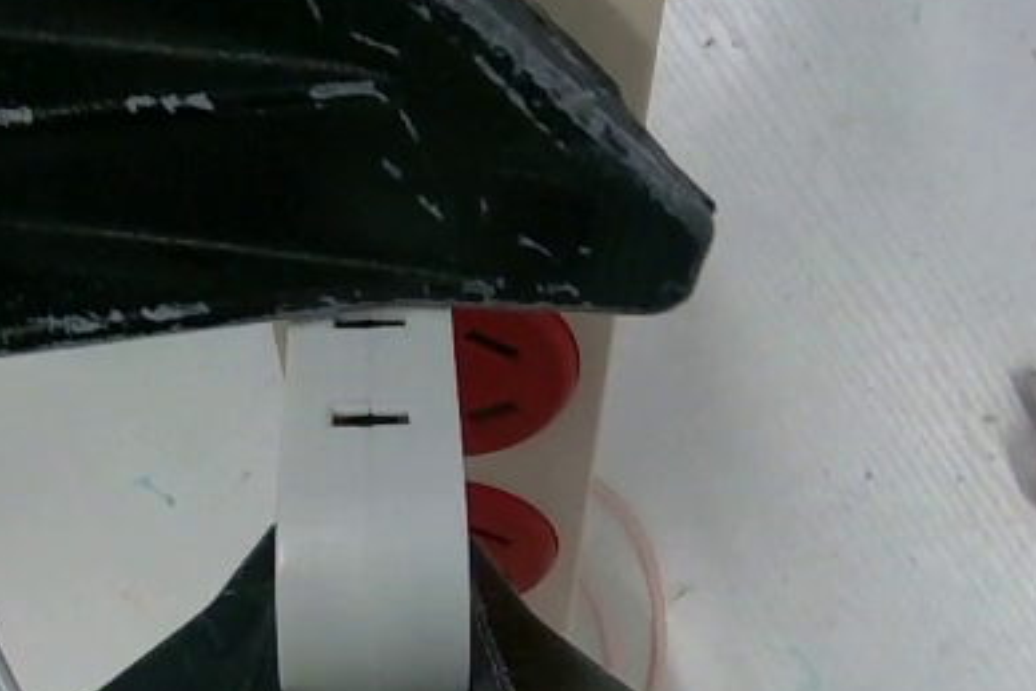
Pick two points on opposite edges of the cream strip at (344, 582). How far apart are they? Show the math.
Real size ≈ 1.7 cm
Opposite edges: (276, 582), (468, 582)
Size in the image = 468 - 276 = 192 px
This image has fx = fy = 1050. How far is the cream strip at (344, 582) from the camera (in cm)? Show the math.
Depth = focal length × real size / size in the image = 1050 × 1.7 / 192 = 9.3 cm
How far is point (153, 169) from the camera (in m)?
0.090
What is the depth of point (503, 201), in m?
0.092
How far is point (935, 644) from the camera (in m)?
0.264
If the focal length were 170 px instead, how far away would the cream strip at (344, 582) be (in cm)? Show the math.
Depth = focal length × real size / size in the image = 170 × 1.7 / 192 = 1.5 cm
